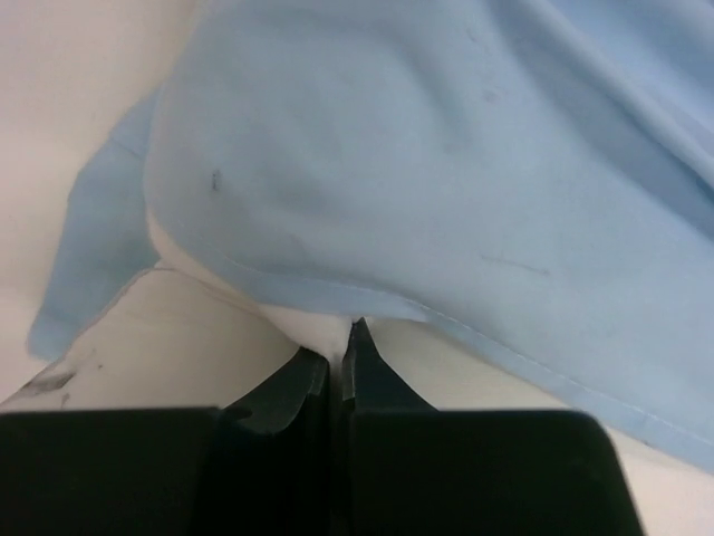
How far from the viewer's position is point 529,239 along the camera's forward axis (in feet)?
0.63

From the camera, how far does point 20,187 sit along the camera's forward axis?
0.26m

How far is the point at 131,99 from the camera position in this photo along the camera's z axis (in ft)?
0.82

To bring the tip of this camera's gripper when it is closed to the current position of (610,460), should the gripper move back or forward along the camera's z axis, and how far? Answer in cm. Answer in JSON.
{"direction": "back", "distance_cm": 11.7}

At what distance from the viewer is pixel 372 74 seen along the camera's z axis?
0.18 m

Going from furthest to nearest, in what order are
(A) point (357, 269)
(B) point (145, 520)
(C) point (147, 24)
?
1. (C) point (147, 24)
2. (A) point (357, 269)
3. (B) point (145, 520)

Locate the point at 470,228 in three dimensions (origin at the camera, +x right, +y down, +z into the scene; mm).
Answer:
(48, -18, 189)

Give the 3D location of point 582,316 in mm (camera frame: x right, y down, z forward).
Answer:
(100, 20, 196)

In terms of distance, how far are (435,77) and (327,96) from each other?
0.05m

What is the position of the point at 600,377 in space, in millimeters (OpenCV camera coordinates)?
(110, 49, 199)

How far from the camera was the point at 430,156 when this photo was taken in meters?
0.19

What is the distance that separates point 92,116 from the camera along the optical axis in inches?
9.96

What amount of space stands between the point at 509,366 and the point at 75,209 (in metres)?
0.25

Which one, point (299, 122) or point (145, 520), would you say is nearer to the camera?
point (145, 520)

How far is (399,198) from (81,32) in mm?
214

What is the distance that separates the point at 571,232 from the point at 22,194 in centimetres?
30.5

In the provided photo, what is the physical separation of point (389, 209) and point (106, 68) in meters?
0.19

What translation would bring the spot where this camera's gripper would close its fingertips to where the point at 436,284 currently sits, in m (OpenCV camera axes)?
(0.038, -0.014, 0.040)

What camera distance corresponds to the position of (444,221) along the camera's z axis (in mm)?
187

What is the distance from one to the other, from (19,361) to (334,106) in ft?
0.82

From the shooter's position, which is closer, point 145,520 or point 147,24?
point 145,520

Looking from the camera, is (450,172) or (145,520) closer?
(145,520)

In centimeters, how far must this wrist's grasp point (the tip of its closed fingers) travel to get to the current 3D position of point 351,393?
6.5

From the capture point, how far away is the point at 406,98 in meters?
0.18

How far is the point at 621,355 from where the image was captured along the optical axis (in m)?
0.20

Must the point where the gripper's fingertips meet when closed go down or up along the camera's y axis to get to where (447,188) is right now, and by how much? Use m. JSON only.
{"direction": "up", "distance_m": 0.054}

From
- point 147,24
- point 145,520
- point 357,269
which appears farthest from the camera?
point 147,24
